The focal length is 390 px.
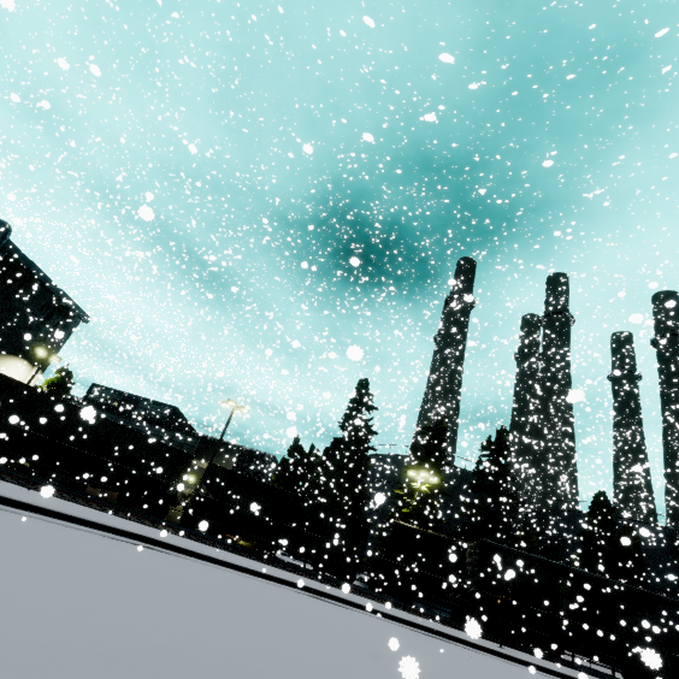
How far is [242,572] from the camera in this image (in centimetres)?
1305

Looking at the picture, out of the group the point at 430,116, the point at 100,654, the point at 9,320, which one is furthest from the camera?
the point at 9,320

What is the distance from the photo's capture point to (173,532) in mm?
18958

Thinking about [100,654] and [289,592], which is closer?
[100,654]

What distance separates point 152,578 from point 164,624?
2977mm

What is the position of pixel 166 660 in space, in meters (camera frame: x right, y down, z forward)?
(-1.57, 2.91, 3.32)

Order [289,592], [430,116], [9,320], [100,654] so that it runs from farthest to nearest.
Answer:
[9,320] > [289,592] > [430,116] > [100,654]

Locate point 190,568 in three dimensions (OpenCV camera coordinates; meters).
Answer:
(-3.97, 6.14, 9.88)

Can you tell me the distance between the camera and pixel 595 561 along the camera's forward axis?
35.0 m

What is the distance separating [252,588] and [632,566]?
3856cm

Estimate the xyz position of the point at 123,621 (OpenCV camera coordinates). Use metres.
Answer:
(-2.31, 3.03, 3.91)

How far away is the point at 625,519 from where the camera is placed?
128ft

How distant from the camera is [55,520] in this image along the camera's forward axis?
30.8 feet

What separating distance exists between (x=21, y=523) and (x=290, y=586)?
30.7ft

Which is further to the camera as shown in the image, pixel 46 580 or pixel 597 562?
pixel 597 562

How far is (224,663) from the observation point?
3.70m

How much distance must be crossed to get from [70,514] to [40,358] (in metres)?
34.7

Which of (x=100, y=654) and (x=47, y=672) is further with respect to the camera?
(x=100, y=654)

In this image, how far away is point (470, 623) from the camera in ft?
8.74

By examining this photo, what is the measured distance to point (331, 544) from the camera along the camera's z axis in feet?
84.8

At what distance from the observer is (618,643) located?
20.7m

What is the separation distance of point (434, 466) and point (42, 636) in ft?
115

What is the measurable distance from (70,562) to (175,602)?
179cm
